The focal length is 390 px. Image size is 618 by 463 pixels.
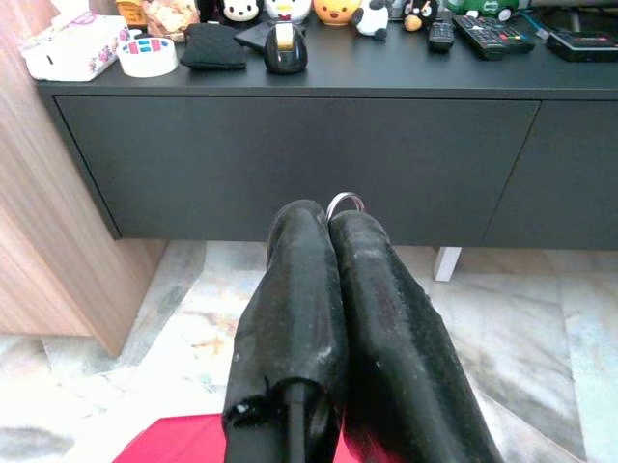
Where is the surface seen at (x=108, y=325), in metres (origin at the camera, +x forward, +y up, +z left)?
(0.856, -0.222, 0.432)

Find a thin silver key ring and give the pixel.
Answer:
(345,202)

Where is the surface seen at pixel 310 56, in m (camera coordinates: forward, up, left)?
(0.704, 0.303, -0.009)

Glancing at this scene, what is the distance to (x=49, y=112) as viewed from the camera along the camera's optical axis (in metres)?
0.657

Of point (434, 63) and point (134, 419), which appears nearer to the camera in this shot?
point (434, 63)

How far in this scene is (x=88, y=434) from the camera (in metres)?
0.782

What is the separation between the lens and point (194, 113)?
0.651 meters

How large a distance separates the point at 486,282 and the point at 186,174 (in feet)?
2.627

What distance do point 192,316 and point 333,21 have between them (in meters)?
0.760

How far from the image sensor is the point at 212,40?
0.685 metres

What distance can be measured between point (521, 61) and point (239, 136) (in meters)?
0.503

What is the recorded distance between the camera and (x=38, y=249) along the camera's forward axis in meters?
0.653

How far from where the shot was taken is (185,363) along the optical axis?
0.886 metres

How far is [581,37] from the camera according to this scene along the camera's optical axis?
2.313ft

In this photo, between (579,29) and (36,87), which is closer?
(36,87)

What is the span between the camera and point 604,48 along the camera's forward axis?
66.3 cm

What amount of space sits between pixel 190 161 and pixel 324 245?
691 millimetres
